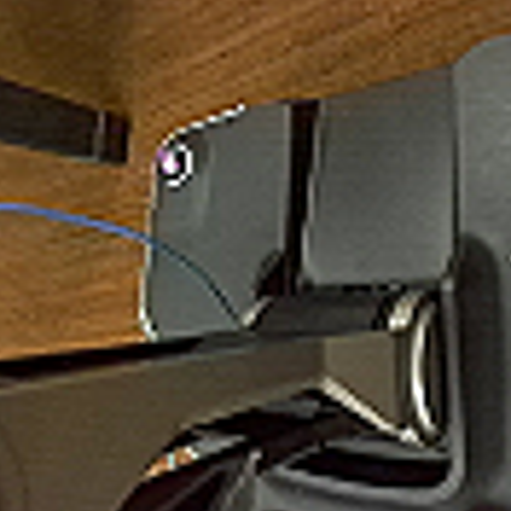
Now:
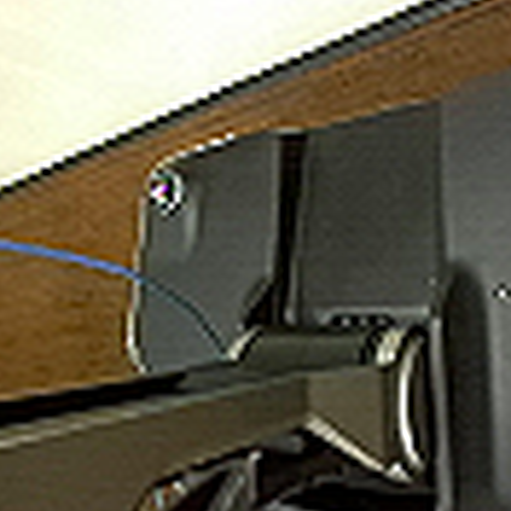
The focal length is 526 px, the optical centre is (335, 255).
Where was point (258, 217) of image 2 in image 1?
[269, 188]
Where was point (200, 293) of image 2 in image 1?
[212, 264]
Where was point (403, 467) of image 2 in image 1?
[415, 431]
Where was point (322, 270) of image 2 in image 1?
[334, 240]
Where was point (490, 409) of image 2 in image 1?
[502, 375]
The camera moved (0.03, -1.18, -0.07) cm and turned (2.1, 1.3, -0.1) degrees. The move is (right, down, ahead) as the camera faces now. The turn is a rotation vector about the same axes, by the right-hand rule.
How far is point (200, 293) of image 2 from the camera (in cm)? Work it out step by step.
Match in image 1: (212, 264)
Lens distortion: small
With the camera's turn undone = (212, 264) rotated by (-2.1, -1.3, 0.1) degrees = (199, 283)
Parallax in y = 283 - 293 = -10 px
Pixels from centre = 283 - 255 = 28 px
Depth = (focal length * move down - pixels from centre * move ahead) / parallax = (526 * (-1.18) - 28 * (-0.07)) / (-10) = (-620.68 - (-1.96)) / (-10) = -618.72 / (-10) = 61.9 cm
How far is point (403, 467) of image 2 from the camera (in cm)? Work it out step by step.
Match in image 1: (415, 431)
Lens distortion: small
With the camera's turn undone = (415, 431) rotated by (-2.1, -1.3, 0.1) degrees = (403, 452)
Parallax in y = 452 - 467 = -15 px
Pixels from centre = 452 - 255 = 197 px
Depth = (focal length * move down - pixels from centre * move ahead) / parallax = (526 * (-1.18) - 197 * (-0.07)) / (-15) = (-620.68 - (-13.79)) / (-15) = -606.89 / (-15) = 40.5 cm
